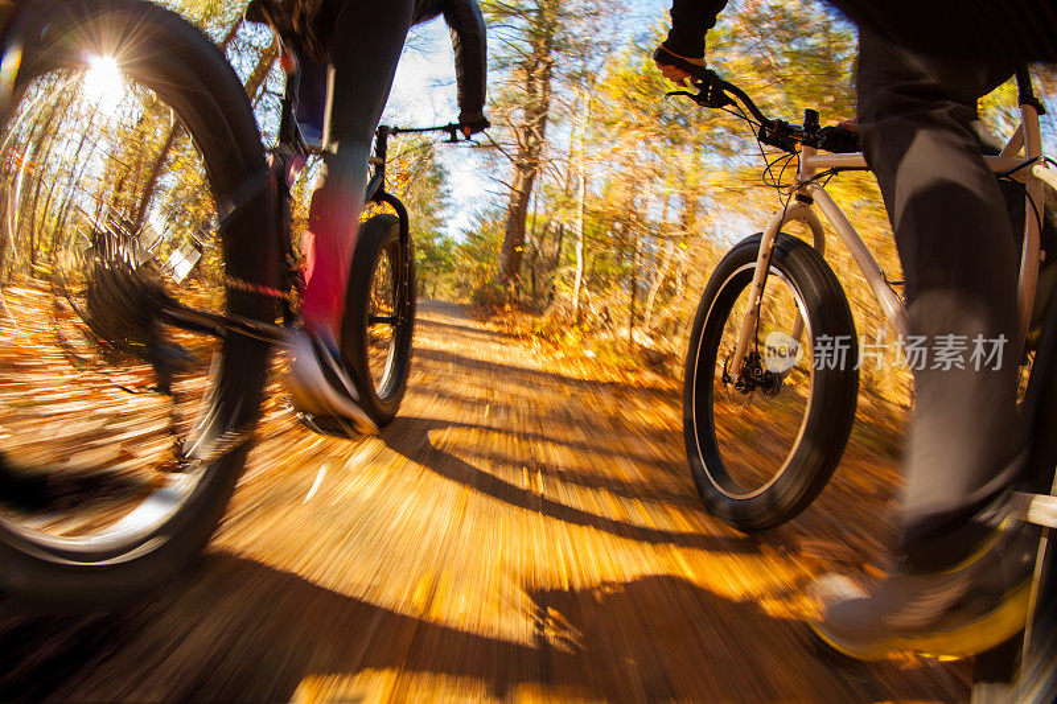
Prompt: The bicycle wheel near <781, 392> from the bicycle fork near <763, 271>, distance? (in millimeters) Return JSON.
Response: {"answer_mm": 305}

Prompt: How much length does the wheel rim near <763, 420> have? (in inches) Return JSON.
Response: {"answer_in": 25.0}

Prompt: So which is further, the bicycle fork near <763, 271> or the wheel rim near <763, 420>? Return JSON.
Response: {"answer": "wheel rim"}

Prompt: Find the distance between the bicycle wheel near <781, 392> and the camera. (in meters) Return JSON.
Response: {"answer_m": 1.434}

